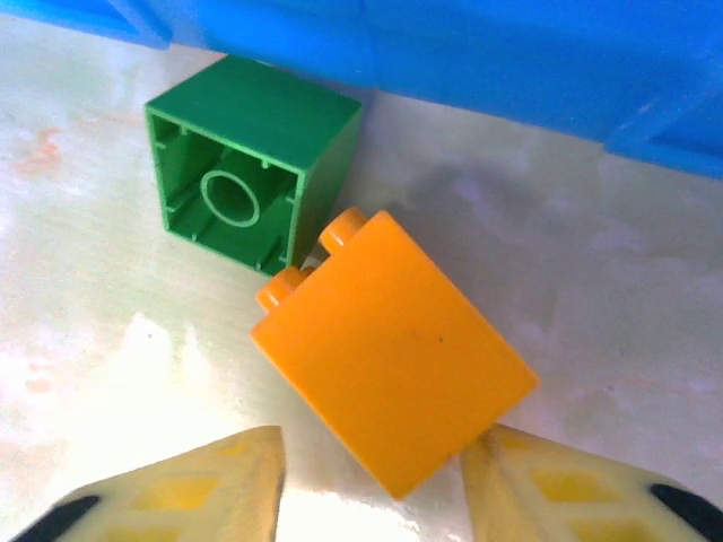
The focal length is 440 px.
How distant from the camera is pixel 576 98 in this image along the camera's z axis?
0.06 meters

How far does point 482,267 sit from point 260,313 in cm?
5.4

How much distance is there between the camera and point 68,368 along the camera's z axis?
0.11m

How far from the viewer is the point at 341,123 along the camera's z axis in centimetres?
8.6

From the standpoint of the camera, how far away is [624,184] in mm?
98

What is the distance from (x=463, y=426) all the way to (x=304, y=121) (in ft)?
0.20

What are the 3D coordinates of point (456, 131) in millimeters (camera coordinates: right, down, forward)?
(21, -32, 101)

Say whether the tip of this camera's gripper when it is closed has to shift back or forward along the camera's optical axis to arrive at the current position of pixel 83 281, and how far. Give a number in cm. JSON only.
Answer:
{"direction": "forward", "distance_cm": 1.9}

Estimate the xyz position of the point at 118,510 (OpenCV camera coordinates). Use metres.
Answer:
(-0.034, 0.033, 0.060)

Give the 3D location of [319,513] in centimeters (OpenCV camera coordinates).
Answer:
(-1.1, 5.9, 10.7)

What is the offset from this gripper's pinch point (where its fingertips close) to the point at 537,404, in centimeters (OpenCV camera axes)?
(3.8, -0.6, 0.8)

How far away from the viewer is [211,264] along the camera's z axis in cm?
10.8

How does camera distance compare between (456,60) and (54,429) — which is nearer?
(456,60)

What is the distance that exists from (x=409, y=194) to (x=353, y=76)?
0.03 m

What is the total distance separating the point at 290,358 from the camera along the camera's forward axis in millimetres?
73

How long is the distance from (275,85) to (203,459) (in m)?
0.07

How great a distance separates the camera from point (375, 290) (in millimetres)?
72

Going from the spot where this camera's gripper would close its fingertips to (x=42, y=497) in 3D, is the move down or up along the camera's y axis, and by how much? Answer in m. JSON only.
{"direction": "down", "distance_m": 0.023}

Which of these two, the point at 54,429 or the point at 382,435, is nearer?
the point at 382,435

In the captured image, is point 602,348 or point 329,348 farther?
point 602,348

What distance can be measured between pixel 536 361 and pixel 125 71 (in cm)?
12.2

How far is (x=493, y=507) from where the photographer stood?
0.230 feet

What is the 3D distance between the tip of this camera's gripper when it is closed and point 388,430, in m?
0.02

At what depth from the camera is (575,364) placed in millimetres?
100

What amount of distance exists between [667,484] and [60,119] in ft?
0.49
